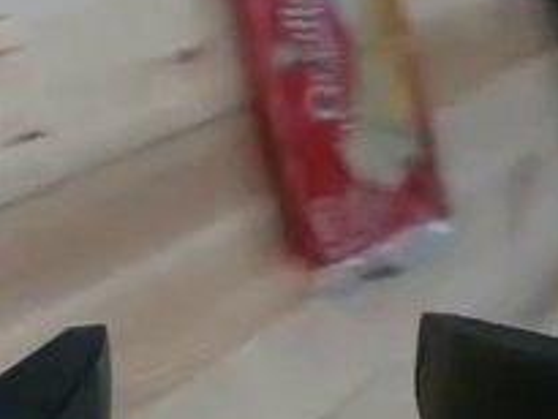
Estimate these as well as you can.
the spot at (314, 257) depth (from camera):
36 centimeters
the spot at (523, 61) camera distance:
51 centimeters
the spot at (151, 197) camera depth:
30 centimeters
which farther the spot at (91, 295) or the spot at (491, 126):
the spot at (491, 126)
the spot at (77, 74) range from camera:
28 centimeters
